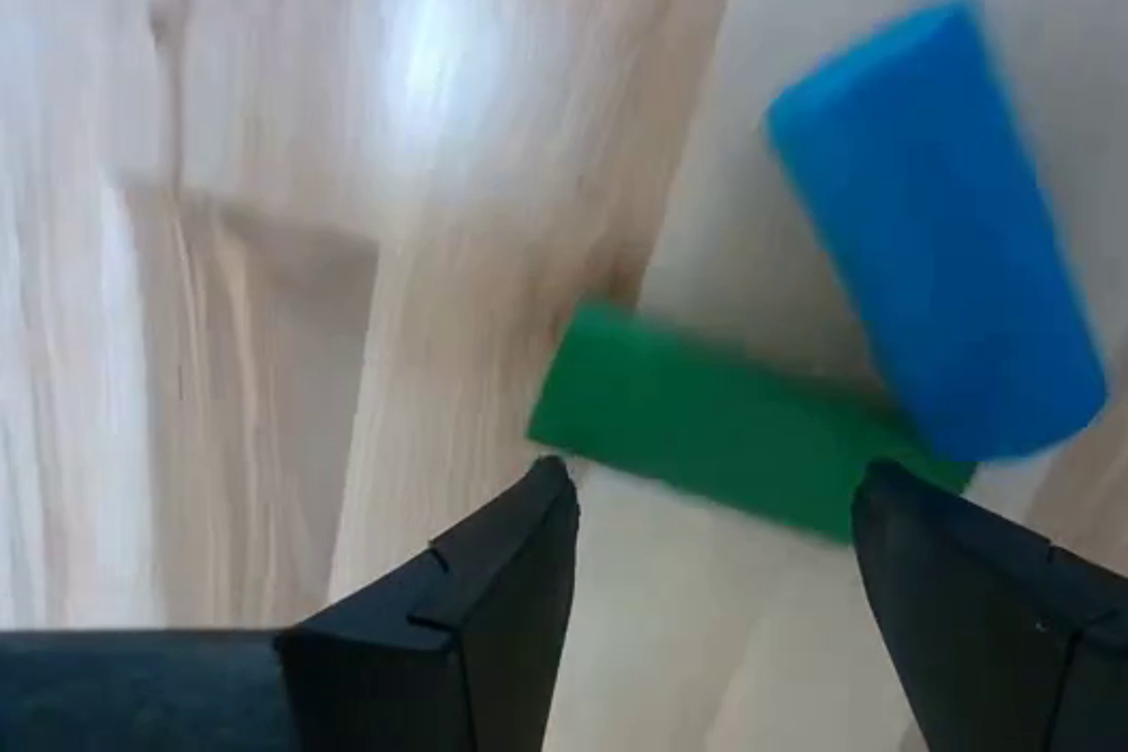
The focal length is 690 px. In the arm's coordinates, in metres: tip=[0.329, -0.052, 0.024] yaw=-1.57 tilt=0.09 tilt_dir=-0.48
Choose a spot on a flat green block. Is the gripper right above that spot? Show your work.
Flat green block: at (706, 430)
Spot straight below the gripper: (704, 464)
Offset right in the picture ≈ 0.000 m
Offset up in the picture ≈ 0.007 m
Picture right, in the arm's axes = (cos(yaw), sin(yaw)) = (cos(-1.57), sin(-1.57)) = (0.001, -1.000)
Picture up, in the arm's axes = (-sin(yaw), cos(yaw)) = (1.000, 0.001)
Move = offset right · picture right + offset up · picture up = 0.000 · (0.001, -1.000) + 0.007 · (1.000, 0.001) = (0.007, 0.000) m
New position = tip + move = (0.329, -0.052) + (0.007, 0.000) = (0.336, -0.052) m
Distance to move = √(0.007² + 0.000²) = 0.007 m
Lined up (within 0.02 m)? 0.007 < 0.02, so yes
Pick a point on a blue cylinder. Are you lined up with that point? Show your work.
Blue cylinder: at (938, 227)
Spot straight below the gripper: (704, 464)
Offset right in the picture ≈ 0.029 m
Offset up in the picture ≈ 0.042 m
Picture right, in the arm's axes = (cos(yaw), sin(yaw)) = (cos(-1.57), sin(-1.57)) = (0.001, -1.000)
Picture up, in the arm's axes = (-sin(yaw), cos(yaw)) = (1.000, 0.001)
Move = offset right · picture right + offset up · picture up = 0.029 · (0.001, -1.000) + 0.042 · (1.000, 0.001) = (0.042, -0.029) m
New position = tip + move = (0.329, -0.052) + (0.042, -0.029) = (0.371, -0.081) m
Distance to move = √(0.042² + (-0.029)²) = 0.051 m
Lined up (within 0.02 m)? 0.051 ≥ 0.02, so no
